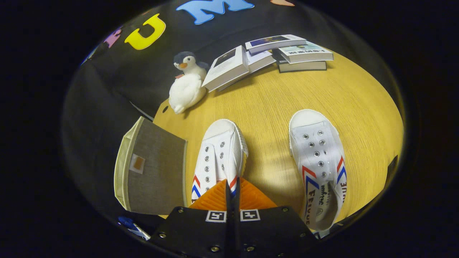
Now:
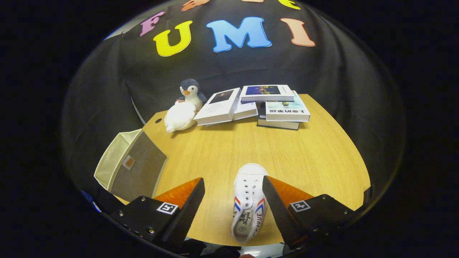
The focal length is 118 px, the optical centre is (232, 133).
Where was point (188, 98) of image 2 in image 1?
[187, 71]
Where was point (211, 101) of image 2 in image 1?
[215, 65]
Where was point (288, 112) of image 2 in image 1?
[310, 52]
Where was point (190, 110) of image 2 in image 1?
[195, 80]
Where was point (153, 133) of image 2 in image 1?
[164, 123]
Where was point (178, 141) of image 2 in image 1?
[193, 118]
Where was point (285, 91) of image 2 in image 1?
[293, 37]
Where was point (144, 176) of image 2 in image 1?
[163, 173]
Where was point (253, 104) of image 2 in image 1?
[265, 52]
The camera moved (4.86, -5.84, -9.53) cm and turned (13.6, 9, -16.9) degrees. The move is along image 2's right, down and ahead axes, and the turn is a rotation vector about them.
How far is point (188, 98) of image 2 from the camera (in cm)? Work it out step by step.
Same point in image 1: (187, 71)
Lens distortion: too large to triangulate
Depth by eye ≈ 55.9 cm
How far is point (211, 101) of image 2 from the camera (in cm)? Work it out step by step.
Same point in image 1: (215, 65)
Lens distortion: too large to triangulate
Depth by eye ≈ 57.0 cm
